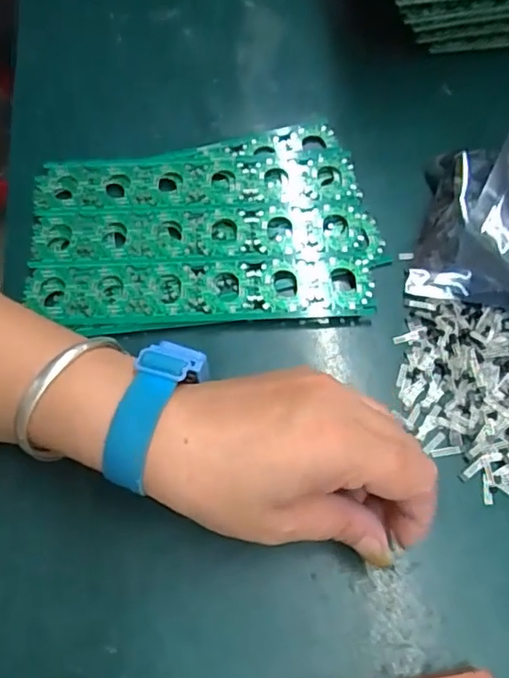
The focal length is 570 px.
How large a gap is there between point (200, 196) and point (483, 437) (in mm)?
217

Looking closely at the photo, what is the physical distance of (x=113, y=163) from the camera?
0.37m

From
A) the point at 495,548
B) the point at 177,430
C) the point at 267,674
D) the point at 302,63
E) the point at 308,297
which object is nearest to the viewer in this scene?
the point at 177,430

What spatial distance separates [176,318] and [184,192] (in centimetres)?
9.2

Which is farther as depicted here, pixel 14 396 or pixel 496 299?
pixel 496 299

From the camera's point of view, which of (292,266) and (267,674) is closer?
(267,674)

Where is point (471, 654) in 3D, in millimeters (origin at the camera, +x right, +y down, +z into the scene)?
(95, 139, 255)

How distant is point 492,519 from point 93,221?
0.28 metres

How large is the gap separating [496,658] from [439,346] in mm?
152

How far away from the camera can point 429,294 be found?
0.34m

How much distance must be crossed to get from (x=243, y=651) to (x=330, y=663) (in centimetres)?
3.9

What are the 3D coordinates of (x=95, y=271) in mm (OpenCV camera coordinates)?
(-95, -40, 335)

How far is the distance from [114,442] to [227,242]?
0.533ft

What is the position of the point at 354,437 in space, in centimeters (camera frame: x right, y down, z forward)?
(3.7, 3.7, 21.7)

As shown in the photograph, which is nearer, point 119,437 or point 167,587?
point 119,437

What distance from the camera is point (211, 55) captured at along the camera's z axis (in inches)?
16.37

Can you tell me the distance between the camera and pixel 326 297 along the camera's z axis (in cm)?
33.3

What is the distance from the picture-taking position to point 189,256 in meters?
0.34

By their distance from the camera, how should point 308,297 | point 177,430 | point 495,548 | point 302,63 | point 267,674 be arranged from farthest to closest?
point 302,63
point 308,297
point 495,548
point 267,674
point 177,430

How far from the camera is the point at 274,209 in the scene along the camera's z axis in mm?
359

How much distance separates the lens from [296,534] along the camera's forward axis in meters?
0.23

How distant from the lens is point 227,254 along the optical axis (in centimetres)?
34.3

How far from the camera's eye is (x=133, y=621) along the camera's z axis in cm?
26.0
